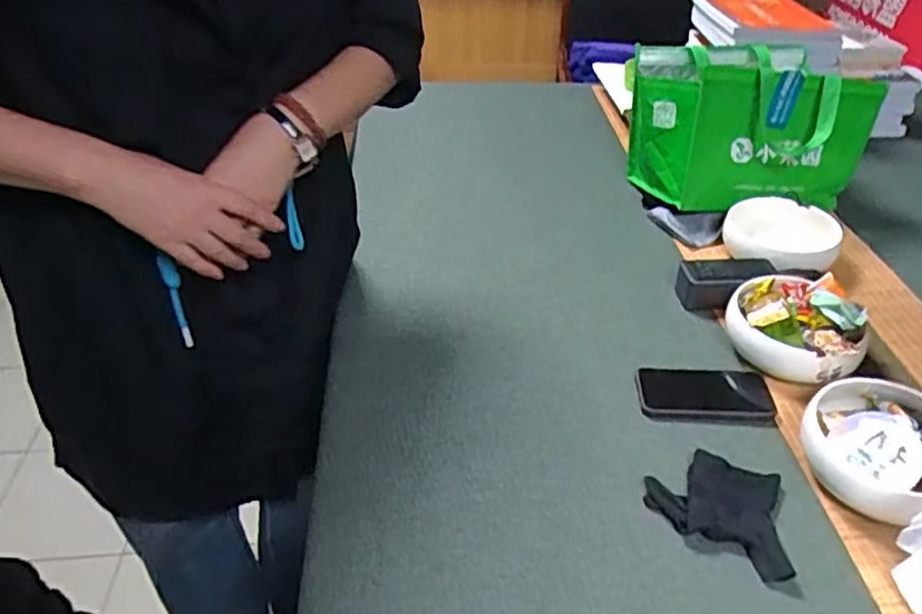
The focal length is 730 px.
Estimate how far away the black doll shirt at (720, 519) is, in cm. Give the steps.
Edge pixels: (644, 487), (796, 574)
Real size across the line of sight ≈ 16.5 cm
Size in the image = √((796 − 644)² + (574 − 487)²) = 175 px
Distance from the camera = focal length × real size / size in the image = 730 × 16.5 / 175 = 68.8 cm
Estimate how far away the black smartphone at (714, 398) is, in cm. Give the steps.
Edge pixels: (637, 393), (771, 398)
Real size across the line of sight ≈ 15.1 cm
Size in the image = √((771 − 637)² + (398 − 393)²) = 134 px
Distance from the camera = focal length × real size / size in the image = 730 × 15.1 / 134 = 82.3 cm
